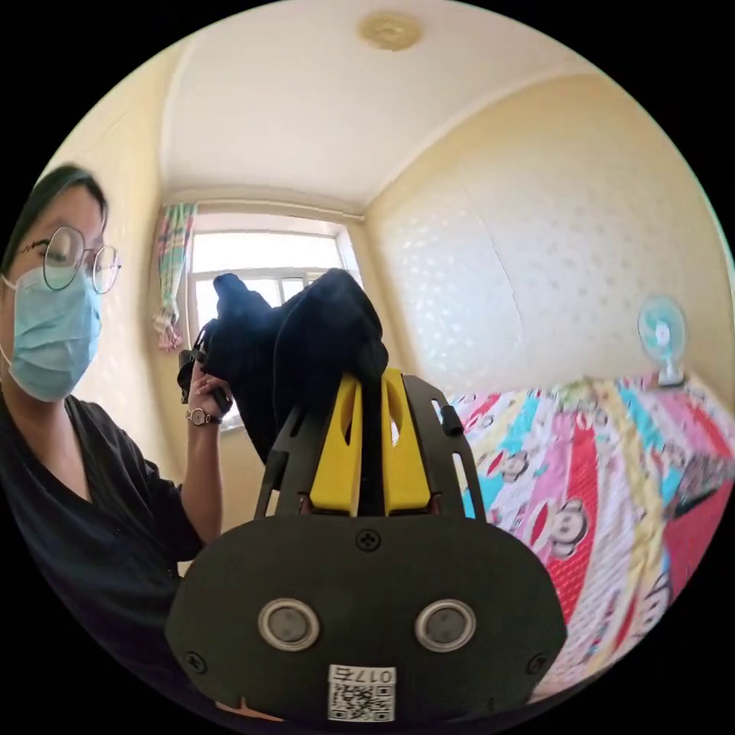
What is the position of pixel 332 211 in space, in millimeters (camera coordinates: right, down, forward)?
(-367, -1753, 1897)

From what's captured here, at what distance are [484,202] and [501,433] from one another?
5.280 feet

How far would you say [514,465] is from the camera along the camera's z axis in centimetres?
60.4

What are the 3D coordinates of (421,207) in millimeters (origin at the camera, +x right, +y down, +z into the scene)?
(495, -1531, 1567)

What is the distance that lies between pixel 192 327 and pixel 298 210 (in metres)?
1.463

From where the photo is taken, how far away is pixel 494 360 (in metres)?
1.425

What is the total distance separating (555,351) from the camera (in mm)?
1062

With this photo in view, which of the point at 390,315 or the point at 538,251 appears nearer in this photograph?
the point at 538,251

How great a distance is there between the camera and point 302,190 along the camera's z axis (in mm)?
1622

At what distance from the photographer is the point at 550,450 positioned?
585mm

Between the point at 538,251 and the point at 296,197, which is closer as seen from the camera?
the point at 538,251

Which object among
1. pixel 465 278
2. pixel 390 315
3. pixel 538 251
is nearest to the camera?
pixel 538 251

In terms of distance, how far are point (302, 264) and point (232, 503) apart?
84.59 inches

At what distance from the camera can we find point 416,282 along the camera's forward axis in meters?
1.835

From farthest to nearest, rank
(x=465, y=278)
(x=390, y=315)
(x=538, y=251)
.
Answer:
(x=390, y=315)
(x=465, y=278)
(x=538, y=251)

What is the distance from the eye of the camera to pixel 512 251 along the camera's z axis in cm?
112.9

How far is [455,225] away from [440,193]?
1.224 feet

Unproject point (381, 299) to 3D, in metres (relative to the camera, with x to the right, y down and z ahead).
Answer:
(0.152, -0.790, 2.152)

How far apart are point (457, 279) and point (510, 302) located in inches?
18.32

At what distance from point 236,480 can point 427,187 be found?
284.0cm

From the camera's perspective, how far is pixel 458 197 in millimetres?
1287

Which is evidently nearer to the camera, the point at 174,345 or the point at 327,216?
the point at 174,345

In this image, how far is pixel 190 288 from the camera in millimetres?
1243
